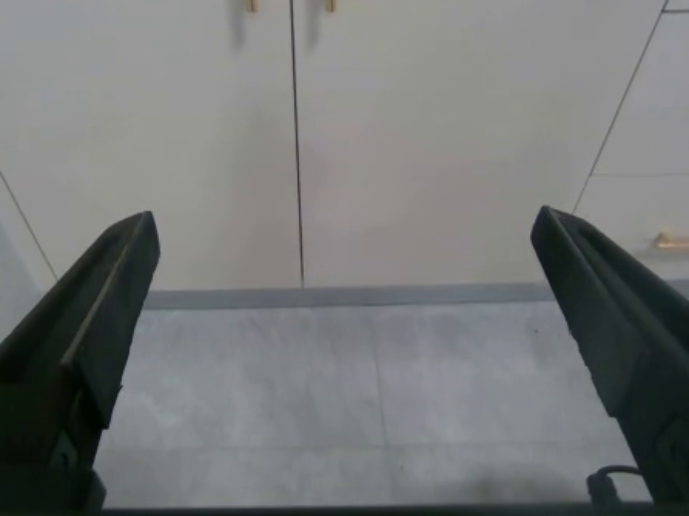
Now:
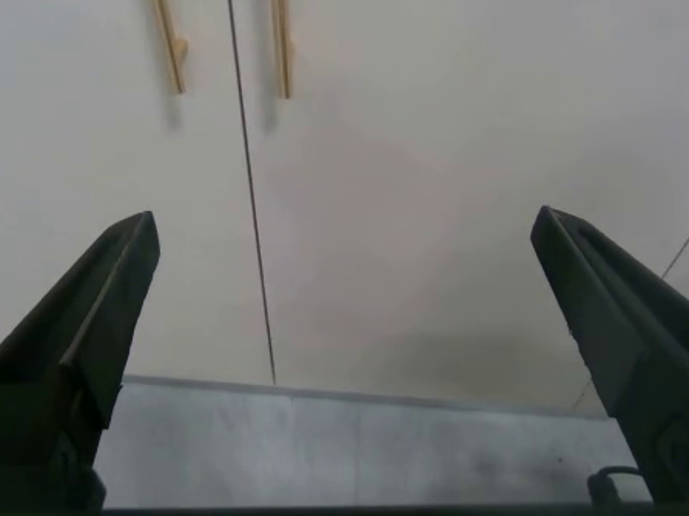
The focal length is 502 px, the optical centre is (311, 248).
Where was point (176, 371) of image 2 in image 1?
[217, 281]
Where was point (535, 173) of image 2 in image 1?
[503, 67]
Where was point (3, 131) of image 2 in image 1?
[103, 55]
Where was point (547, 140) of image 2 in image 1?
[511, 39]
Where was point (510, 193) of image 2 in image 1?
[487, 84]
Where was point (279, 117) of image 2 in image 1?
[323, 31]
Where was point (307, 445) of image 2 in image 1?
[329, 342]
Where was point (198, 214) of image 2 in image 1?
[251, 121]
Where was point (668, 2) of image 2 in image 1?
out of view
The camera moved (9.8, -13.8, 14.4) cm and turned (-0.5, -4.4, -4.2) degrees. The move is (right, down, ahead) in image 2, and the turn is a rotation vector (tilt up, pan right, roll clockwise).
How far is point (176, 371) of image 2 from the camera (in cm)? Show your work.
Match in image 1: (217, 281)
Lens distortion: small
With the camera's turn undone = (217, 281) rotated by (0.5, 4.4, 4.2) degrees = (254, 271)
Parallax in y = 271 - 371 = -100 px
Pixels from centre = 271 - 248 = 23 px
Depth = (focal length * move down - pixels from centre * move ahead) / parallax = (502 * (-13.8) - 23 * 14.4) / (-100) = (-6927.6 - 331.2) / (-100) = -7258.8 / (-100) = 72.6 cm
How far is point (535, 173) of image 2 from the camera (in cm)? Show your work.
Match in image 1: (503, 67)
Lens distortion: small
With the camera's turn undone = (503, 67) rotated by (0.5, 4.4, 4.2) degrees = (563, 72)
Parallax in y = 72 - 173 = -101 px
Pixels from centre = 72 - 248 = -176 px
Depth = (focal length * move down - pixels from centre * move ahead) / parallax = (502 * (-13.8) - (-176) * 14.4) / (-101) = (-6927.6 - (-2534.4)) / (-101) = -4393.2 / (-101) = 43.5 cm
